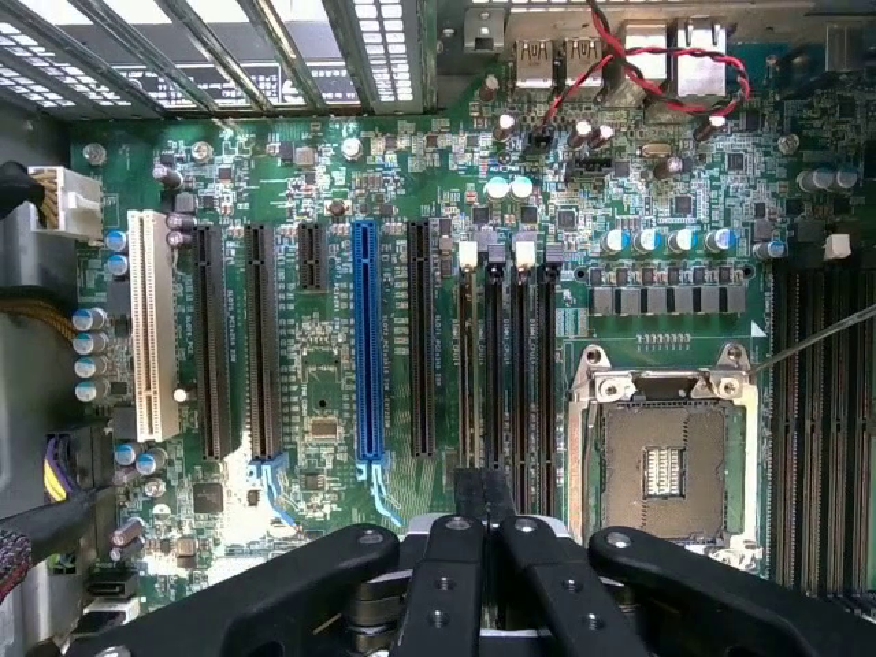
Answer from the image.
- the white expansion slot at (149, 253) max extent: 3.3 inches
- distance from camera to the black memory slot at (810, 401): 8.4 inches
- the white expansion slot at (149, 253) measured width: 0.6 inches
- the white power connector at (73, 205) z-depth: 7.5 inches
